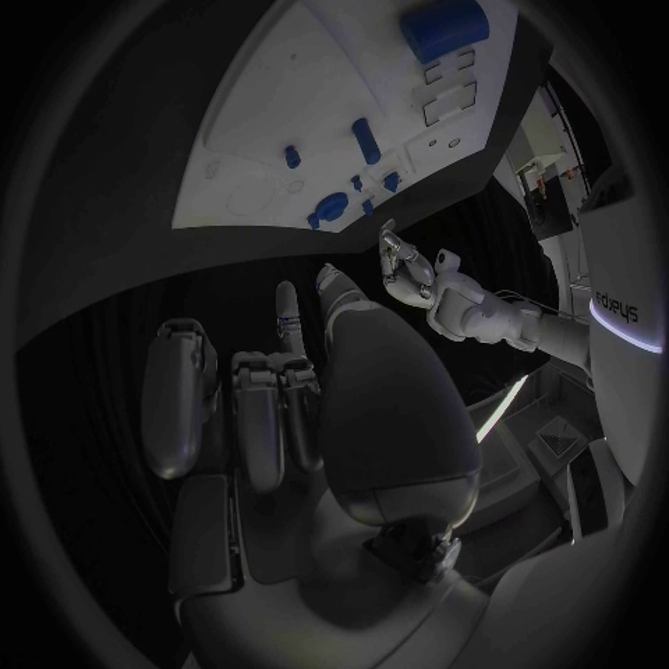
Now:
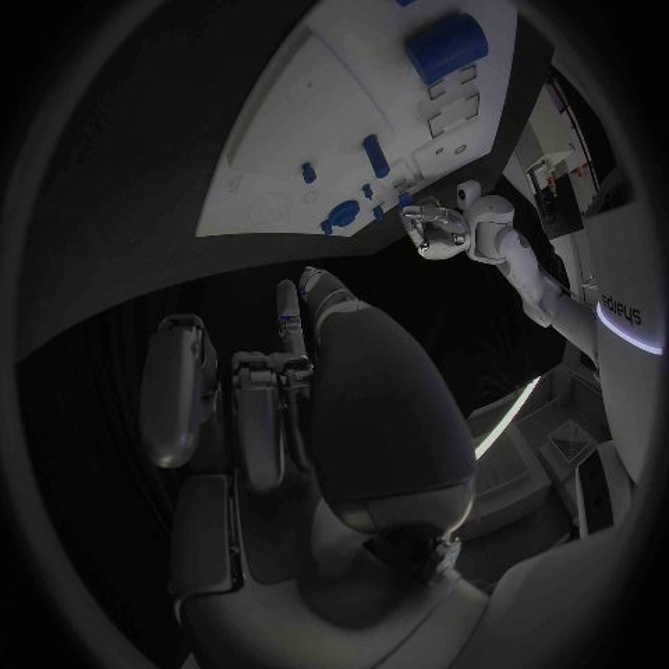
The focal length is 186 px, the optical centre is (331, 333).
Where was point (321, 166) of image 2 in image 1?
[306, 150]
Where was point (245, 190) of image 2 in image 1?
[224, 176]
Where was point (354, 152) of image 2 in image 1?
[343, 137]
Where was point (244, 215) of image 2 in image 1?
[224, 205]
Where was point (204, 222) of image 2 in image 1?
[180, 212]
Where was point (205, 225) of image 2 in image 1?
[182, 215]
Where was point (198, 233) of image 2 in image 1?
[175, 224]
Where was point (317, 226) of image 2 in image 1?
[303, 220]
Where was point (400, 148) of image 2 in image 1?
[392, 137]
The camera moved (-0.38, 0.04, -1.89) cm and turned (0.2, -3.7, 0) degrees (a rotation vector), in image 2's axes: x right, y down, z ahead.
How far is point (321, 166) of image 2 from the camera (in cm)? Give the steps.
Match in image 1: (306, 150)
Lens distortion: too large to triangulate
Estimated depth ≈ 17.4 cm
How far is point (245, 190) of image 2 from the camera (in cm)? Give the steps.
Match in image 1: (224, 176)
Lens distortion: too large to triangulate
Estimated depth ≈ 17.3 cm
